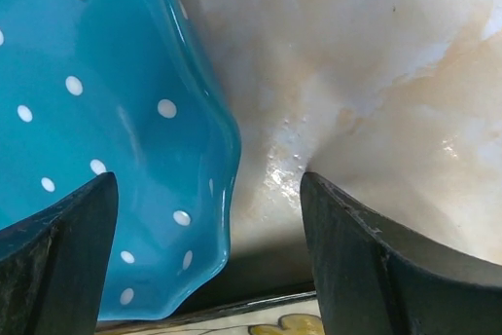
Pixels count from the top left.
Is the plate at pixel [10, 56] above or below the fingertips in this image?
Above
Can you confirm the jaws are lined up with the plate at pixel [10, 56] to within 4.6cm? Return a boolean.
False
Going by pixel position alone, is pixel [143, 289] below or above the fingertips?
Below
